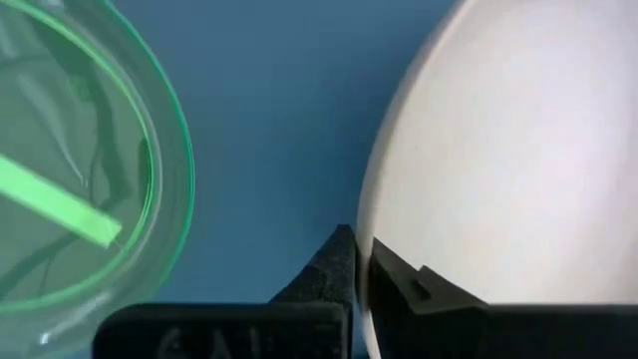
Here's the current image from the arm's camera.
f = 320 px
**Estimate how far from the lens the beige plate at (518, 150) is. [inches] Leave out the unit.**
5.4

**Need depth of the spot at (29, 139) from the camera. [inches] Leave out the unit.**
4.8

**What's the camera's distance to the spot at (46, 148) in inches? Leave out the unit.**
4.9

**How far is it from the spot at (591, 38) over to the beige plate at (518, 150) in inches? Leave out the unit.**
2.0

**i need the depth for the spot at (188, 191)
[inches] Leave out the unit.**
5.4

